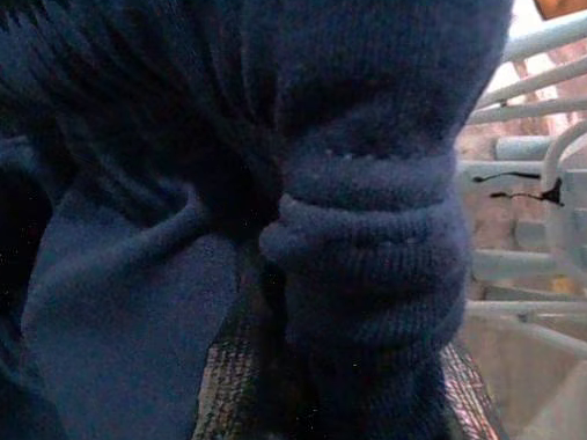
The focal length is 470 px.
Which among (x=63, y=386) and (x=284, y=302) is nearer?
(x=284, y=302)

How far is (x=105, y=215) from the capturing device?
12.6cm

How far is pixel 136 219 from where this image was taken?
120 millimetres

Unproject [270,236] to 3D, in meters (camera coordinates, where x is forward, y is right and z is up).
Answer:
(0.061, -0.003, -0.002)

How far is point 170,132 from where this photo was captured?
0.101 meters

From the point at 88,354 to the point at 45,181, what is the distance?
61 mm

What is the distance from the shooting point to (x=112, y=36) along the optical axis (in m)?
0.079

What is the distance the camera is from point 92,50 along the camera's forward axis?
85 mm

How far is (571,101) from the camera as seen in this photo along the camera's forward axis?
0.665m

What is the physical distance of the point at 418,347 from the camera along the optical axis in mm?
57

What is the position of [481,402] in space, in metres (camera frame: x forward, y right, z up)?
(0.061, 0.024, -0.024)

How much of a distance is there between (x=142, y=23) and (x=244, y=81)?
0.077 ft

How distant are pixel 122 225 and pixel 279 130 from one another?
0.078m

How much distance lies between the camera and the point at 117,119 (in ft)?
0.345

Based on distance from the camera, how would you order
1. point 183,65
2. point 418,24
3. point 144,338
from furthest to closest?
point 144,338, point 183,65, point 418,24

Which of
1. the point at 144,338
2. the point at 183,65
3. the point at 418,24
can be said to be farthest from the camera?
the point at 144,338

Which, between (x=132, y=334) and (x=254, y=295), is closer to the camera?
(x=254, y=295)

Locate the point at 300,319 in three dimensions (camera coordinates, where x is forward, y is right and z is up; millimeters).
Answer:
(60, 1, -13)

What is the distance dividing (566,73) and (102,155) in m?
0.617

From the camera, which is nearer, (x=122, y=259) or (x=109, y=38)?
(x=109, y=38)

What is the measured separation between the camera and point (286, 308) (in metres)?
0.065

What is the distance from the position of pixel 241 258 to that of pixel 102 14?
2.15 inches

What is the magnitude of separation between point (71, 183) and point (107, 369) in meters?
0.059
